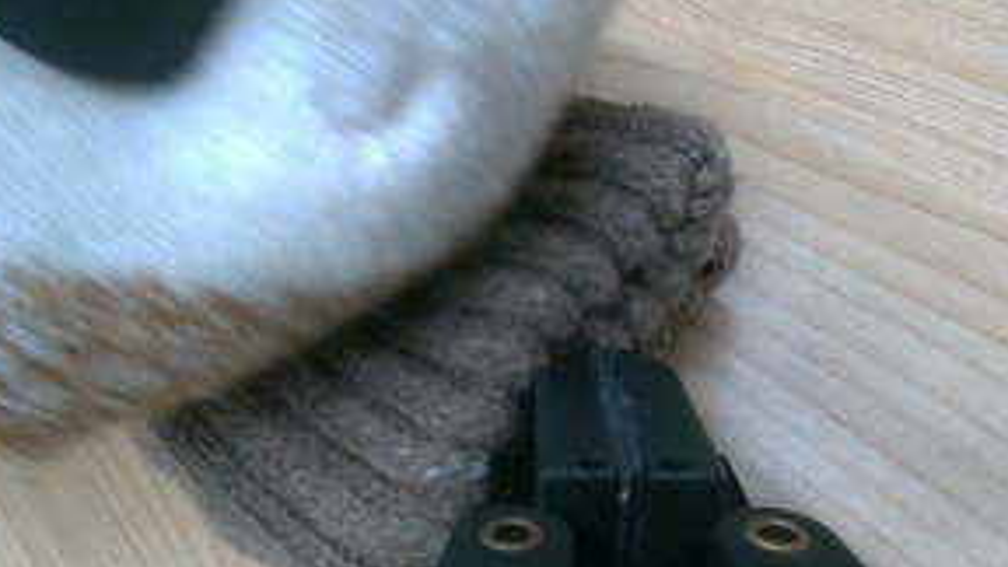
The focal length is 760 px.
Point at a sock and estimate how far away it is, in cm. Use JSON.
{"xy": [327, 460], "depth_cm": 8.5}
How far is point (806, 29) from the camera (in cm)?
17.1
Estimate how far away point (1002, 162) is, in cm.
14.5
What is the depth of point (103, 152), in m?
0.08
